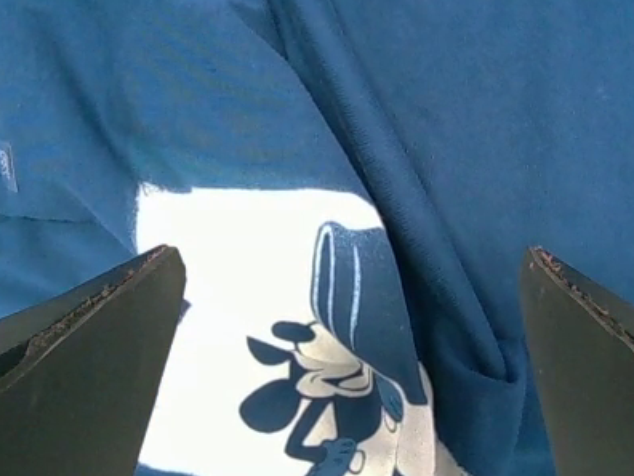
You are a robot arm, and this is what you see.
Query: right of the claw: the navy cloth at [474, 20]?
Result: yes
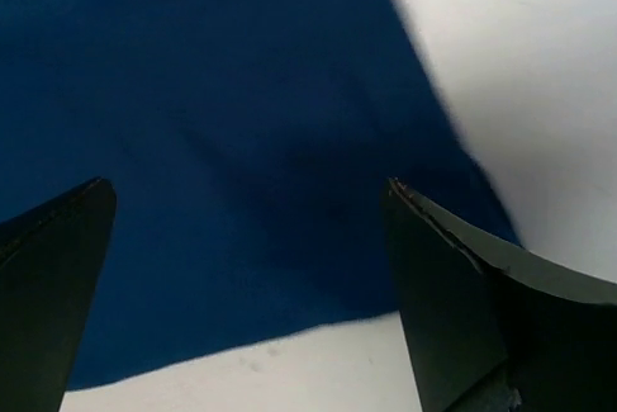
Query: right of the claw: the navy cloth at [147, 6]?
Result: no
